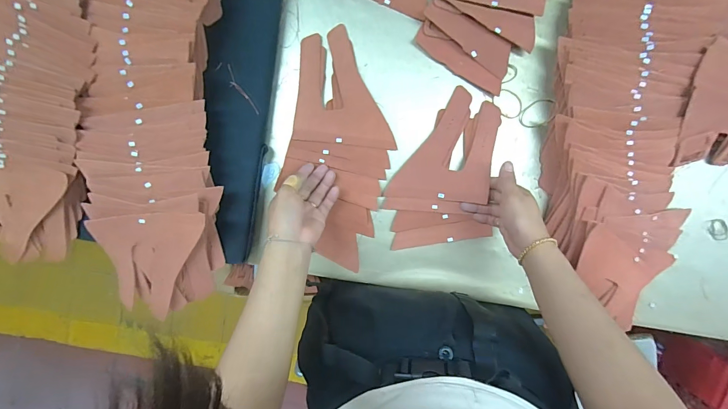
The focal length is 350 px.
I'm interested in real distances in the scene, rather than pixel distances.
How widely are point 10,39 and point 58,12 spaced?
69 millimetres

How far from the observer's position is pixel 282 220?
40.4 cm

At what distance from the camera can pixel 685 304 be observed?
539 millimetres

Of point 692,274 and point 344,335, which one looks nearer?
point 344,335

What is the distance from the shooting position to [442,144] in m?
0.51

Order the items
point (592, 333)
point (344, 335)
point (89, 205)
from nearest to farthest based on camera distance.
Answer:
point (592, 333) < point (344, 335) < point (89, 205)

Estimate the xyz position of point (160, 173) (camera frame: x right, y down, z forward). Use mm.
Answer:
(-267, -41, 448)

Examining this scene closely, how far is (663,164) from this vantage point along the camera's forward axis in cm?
49.2

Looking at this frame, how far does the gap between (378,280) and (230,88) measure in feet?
1.16

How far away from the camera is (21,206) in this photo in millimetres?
473

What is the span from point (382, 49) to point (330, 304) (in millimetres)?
382

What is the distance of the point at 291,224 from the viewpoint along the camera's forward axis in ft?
1.34

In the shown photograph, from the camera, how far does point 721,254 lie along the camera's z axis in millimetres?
530

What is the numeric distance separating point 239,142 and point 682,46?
59.6 centimetres

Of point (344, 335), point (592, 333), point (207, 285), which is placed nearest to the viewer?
point (592, 333)

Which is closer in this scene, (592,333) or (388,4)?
(592,333)

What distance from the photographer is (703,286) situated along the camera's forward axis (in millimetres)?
538

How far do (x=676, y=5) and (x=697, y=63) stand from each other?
0.08 meters

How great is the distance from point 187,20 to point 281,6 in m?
0.14

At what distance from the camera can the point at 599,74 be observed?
0.45m

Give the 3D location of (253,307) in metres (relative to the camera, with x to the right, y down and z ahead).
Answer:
(-0.117, 0.109, 0.364)

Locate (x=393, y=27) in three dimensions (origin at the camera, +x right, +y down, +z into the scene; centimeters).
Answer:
(4.3, -25.8, 50.1)
